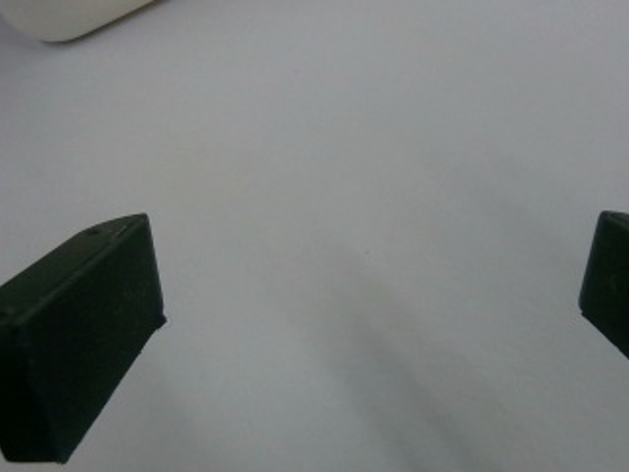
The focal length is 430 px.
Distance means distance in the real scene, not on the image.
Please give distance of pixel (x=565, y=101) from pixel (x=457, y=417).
Approximately 18.9 centimetres
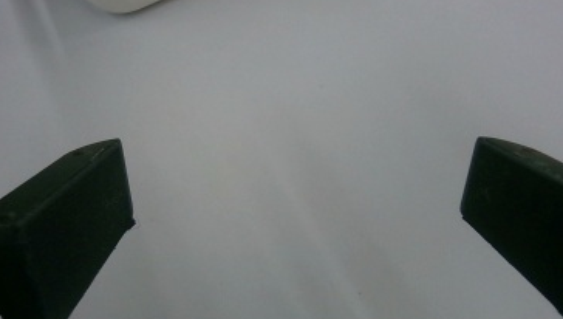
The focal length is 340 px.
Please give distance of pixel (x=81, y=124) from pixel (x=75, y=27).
Approximately 9.3 centimetres
